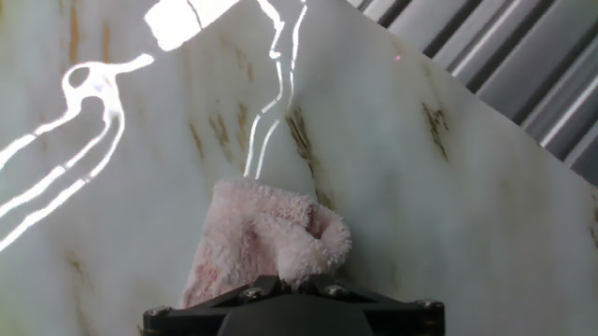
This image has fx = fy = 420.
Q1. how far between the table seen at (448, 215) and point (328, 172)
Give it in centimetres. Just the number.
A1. 8.7

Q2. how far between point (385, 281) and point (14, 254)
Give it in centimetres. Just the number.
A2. 26.5

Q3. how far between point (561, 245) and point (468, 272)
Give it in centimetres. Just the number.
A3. 6.4

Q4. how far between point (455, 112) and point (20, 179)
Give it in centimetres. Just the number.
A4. 31.8

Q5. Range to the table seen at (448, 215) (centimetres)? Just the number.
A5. 29.0

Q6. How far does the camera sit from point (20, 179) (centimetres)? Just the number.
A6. 31.0

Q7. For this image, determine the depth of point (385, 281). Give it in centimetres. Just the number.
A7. 28.9

